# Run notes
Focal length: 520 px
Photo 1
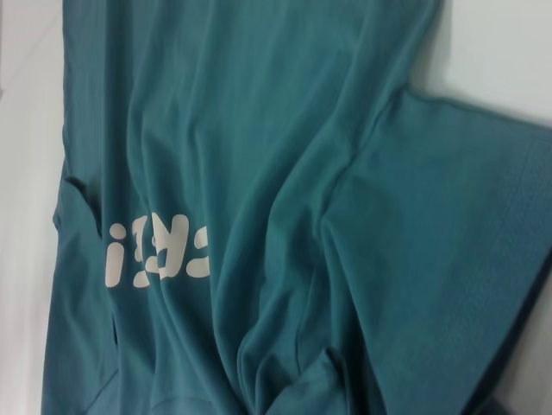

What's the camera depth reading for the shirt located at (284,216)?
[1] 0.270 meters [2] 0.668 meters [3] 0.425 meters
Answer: 1
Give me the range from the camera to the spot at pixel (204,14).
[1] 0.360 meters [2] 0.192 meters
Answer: 1
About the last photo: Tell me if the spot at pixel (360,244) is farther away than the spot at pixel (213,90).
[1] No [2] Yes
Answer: 1
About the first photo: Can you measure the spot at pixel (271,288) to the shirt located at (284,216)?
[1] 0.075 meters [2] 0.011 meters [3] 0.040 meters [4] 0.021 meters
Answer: 3
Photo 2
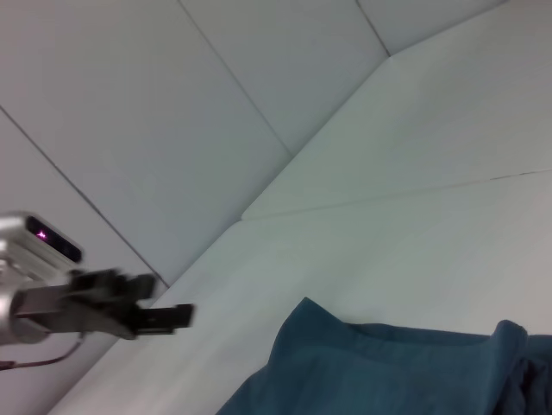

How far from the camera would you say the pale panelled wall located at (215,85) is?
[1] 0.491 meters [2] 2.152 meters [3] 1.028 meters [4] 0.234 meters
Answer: 3
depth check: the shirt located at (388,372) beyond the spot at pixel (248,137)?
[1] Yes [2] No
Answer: 2
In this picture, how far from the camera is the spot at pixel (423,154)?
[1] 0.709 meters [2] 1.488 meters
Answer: 1
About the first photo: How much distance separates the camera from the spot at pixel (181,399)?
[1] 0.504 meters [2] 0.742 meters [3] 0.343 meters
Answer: 3
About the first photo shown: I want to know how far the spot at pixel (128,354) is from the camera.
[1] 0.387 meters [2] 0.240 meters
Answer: 1
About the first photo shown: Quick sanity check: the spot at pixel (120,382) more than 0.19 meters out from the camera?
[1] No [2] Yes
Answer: 2
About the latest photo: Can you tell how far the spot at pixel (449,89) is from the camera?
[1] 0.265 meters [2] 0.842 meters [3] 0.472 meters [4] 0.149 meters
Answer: 2
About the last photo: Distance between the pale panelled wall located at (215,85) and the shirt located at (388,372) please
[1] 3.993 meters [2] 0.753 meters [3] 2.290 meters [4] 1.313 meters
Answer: 2
